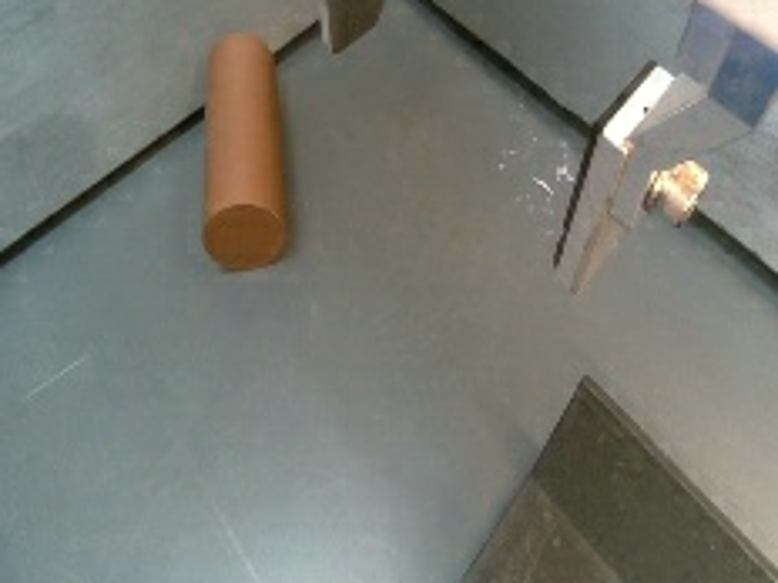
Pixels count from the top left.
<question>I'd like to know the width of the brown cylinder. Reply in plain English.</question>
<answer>It measures about 3.7 cm.</answer>
